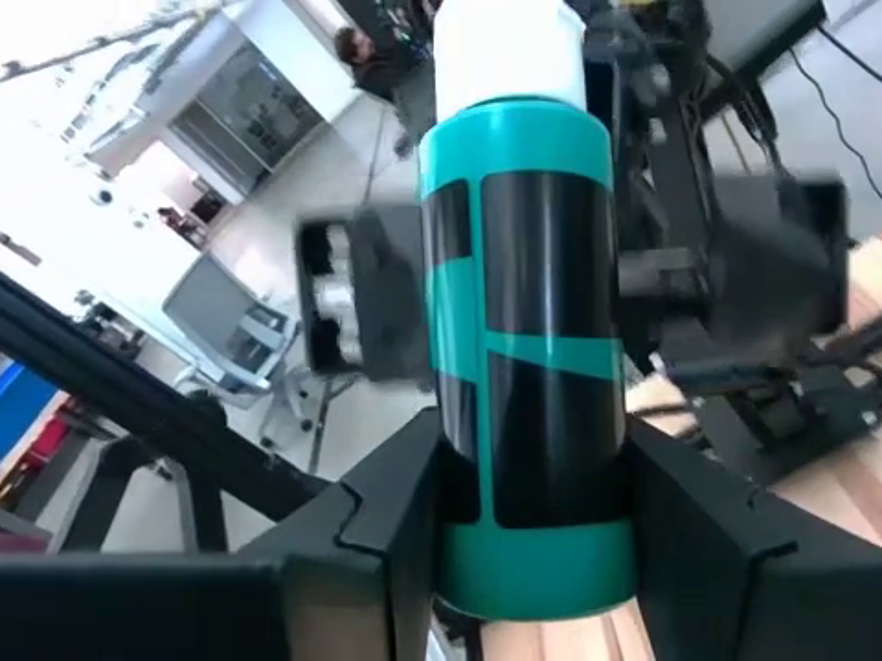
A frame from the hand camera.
**Question:** Longest visible extent of the teal paint bottle (cm)? Tell me briefly.
**Answer:** 7.9 cm end to end.

**Question:** how wide the teal paint bottle is (cm)? Tell me briefly.
**Answer:** Something like 3.0 cm.

**Question:** Estimate how far from the lens the teal paint bottle is. I need it in cm. Tell me briefly.
**Answer:** 9.2 cm from the camera.

